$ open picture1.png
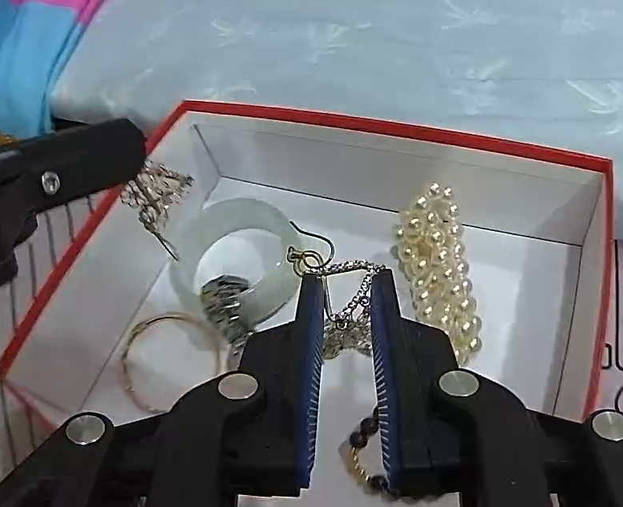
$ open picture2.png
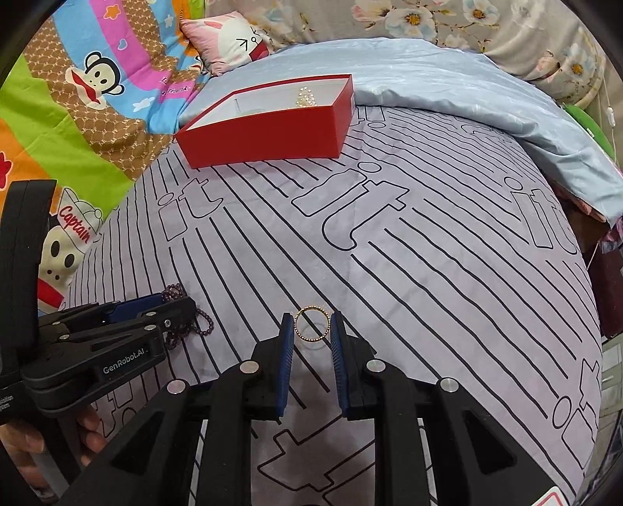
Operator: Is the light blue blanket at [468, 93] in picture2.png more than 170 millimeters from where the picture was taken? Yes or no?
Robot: Yes
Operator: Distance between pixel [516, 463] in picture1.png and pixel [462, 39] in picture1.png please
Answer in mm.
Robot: 282 millimeters
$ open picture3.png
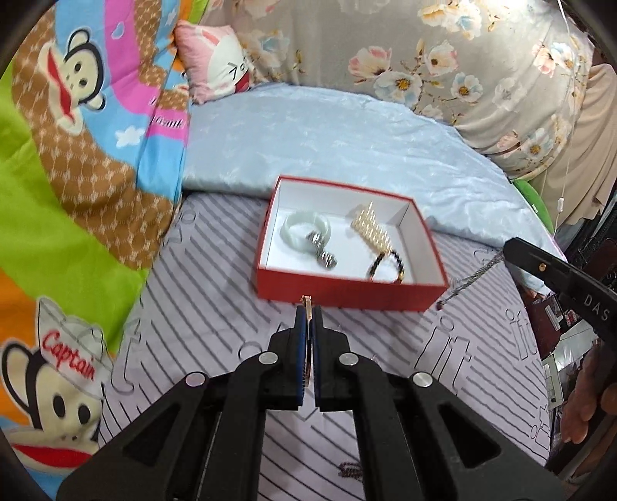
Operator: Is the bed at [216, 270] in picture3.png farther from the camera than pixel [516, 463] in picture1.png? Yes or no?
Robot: Yes
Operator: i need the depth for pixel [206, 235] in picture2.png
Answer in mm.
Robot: 225 millimeters
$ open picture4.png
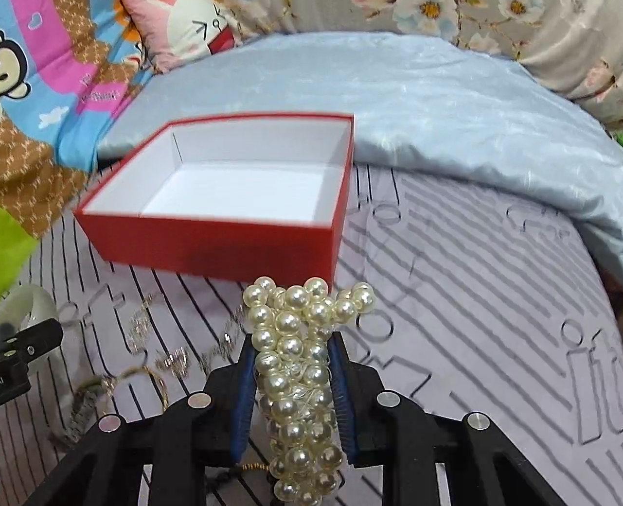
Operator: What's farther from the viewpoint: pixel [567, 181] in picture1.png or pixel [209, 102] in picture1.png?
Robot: Pixel [209, 102] in picture1.png
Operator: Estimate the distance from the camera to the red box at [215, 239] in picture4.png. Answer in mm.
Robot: 193 millimeters
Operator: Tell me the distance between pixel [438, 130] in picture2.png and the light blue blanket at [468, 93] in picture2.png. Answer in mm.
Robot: 183 millimeters
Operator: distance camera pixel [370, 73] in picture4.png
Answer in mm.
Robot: 526 millimeters
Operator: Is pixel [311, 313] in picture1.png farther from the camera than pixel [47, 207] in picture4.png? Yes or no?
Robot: No
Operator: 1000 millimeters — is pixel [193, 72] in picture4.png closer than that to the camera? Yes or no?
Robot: Yes
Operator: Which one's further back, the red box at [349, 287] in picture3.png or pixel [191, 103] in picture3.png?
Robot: Pixel [191, 103] in picture3.png
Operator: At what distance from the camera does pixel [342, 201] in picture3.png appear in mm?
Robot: 383 millimeters
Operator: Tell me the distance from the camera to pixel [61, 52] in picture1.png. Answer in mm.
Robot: 379 millimeters
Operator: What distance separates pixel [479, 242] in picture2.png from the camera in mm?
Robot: 166 millimeters
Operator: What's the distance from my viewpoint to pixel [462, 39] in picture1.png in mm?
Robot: 283 millimeters
